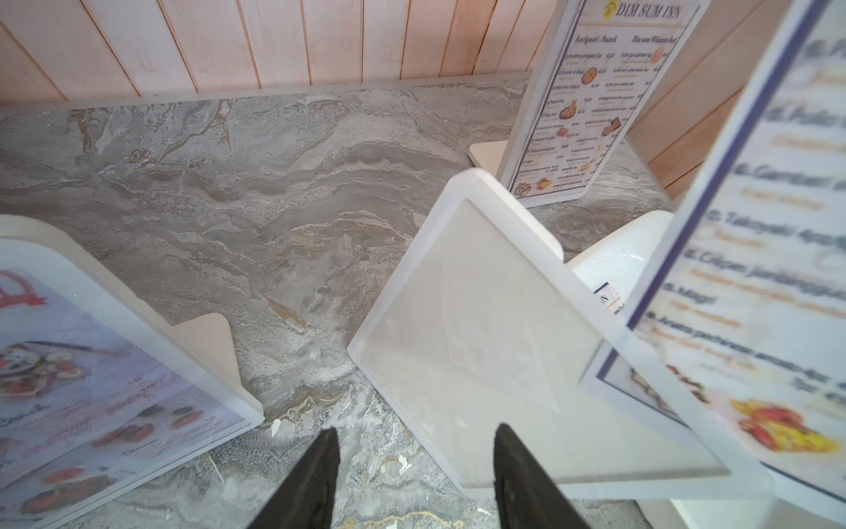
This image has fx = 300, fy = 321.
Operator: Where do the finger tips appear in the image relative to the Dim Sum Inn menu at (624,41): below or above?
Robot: Below.
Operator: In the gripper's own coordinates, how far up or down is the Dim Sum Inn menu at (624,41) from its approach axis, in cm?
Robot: Up: 14.0 cm.
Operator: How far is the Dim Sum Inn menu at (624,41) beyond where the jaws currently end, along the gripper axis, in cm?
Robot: About 26.0 cm.
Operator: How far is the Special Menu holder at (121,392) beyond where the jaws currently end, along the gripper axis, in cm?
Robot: About 4.1 cm.
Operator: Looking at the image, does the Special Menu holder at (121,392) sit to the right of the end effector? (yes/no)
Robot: No.
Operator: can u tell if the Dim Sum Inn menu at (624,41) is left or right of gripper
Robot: Right.
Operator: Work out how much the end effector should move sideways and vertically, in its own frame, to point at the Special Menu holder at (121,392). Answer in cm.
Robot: Left: 14.3 cm / down: 2.6 cm.
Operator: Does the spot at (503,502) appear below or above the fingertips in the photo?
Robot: Below.
